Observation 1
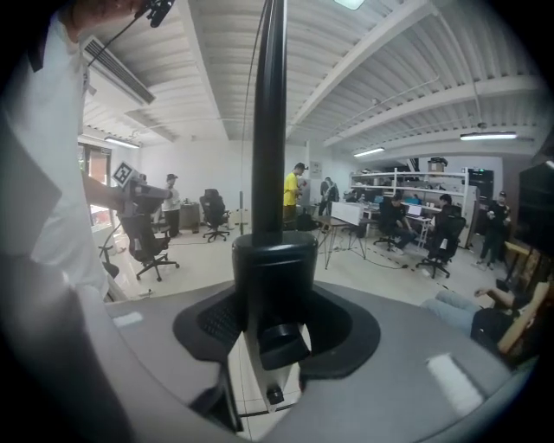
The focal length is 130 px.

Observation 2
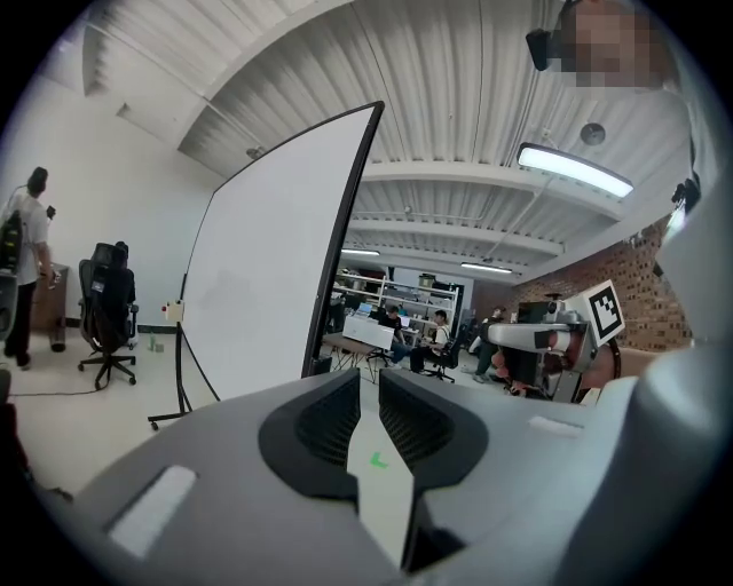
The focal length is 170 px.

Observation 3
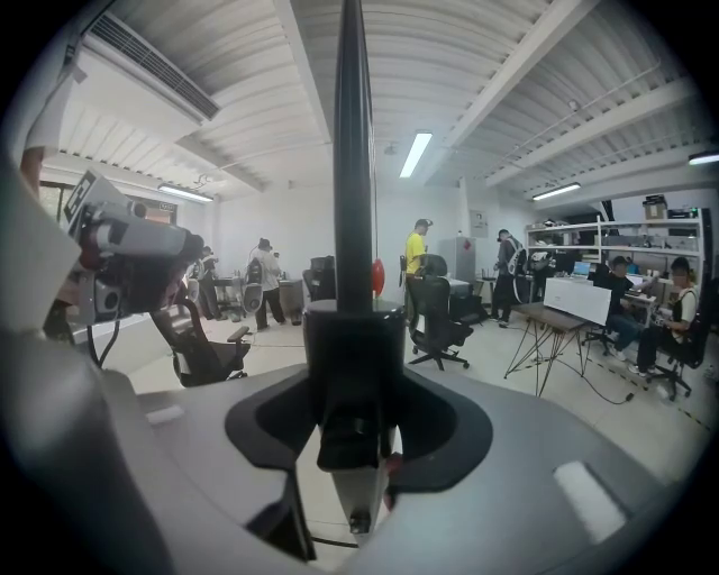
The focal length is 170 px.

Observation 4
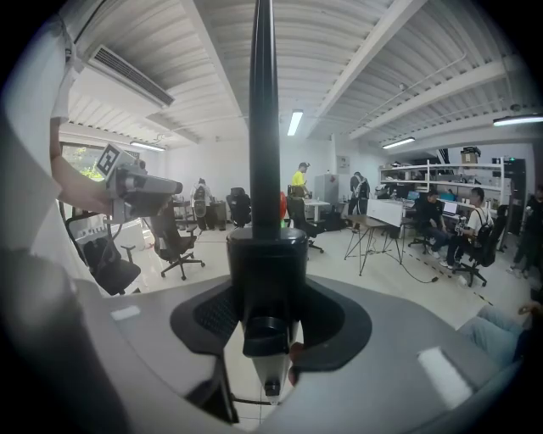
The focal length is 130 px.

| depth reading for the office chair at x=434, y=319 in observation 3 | 1.34 metres |
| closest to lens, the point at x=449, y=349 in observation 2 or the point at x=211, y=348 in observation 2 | the point at x=211, y=348 in observation 2 |
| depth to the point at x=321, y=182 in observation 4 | 3.37 metres |
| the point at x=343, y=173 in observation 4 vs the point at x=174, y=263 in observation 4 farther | the point at x=343, y=173 in observation 4 |
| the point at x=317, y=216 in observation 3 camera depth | 3.26 metres |
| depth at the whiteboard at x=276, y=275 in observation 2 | 0.32 metres |
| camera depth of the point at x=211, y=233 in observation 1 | 2.92 metres |
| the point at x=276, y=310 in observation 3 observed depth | 2.77 metres |
